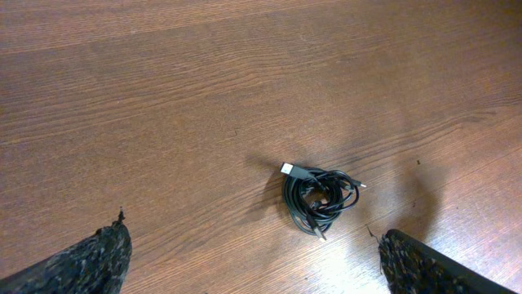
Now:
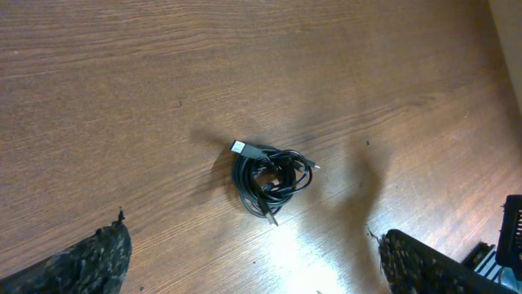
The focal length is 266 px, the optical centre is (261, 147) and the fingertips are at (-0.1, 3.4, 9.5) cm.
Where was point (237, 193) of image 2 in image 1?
[288, 211]
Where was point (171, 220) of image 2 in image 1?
[230, 234]
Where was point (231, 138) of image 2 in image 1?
[280, 161]
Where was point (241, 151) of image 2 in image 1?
[290, 172]
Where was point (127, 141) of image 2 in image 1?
[194, 166]
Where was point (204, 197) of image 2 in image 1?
[258, 214]
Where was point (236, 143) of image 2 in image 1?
[284, 165]
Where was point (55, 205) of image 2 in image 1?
[141, 218]
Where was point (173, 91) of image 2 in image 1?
[229, 122]
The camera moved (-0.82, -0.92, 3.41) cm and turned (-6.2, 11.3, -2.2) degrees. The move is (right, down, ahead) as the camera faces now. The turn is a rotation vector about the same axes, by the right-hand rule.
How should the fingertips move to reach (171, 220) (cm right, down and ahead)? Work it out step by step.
Same point in image 1: (230, 234)
Lens distortion: small
Corrected for the turn = (230, 234) rotated by (6.2, -11.3, 2.2) degrees = (174, 204)
Shift in y = 204 - 220 = -16 px
Pixels from centre = 204 - 147 = 57 px
Depth = (focal length · move down - pixels from centre · move ahead) / shift = (266 · (-0.92) - 57 · 3.41) / (-16) = (-244.72 - 194.37) / (-16) = -439.09 / (-16) = 27.4 cm
Right of the camera = (x - centre x) · depth / focal length = (171 - 261) · 27.4 / 266 = -9.3 cm
Down from the camera = (y - centre y) · depth / focal length = (220 - 147) · 27.4 / 266 = 7.5 cm
From the fingertips = (right, down, depth) - fingertips = (-9.3, 7.5, 27.4) - (-0.1, 3.4, 9.5) = (-9.2, 4.1, 17.9) cm
Would closing now pinch that exact spot? no
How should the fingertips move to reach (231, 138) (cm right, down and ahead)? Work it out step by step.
Same point in image 1: (280, 161)
Lens distortion: small
Corrected for the turn = (280, 161) rotated by (6.2, -11.3, 2.2) degrees = (227, 132)
Shift in y = 132 - 138 = -6 px, too small to triangulate
Depth ≈ 31.5 cm
Right of the camera = (x - centre x) · depth / focal length = (231 - 261) · 31.5 / 266 = -3.6 cm
Down from the camera = (y - centre y) · depth / focal length = (138 - 147) · 31.5 / 266 = -1.1 cm
From the fingertips = (right, down, depth) - fingertips = (-3.6, -1.1, 31.5) - (-0.1, 3.4, 9.5) = (-3.5, -4.5, 22.0) cm
Would closing now pinch that exact spot? no
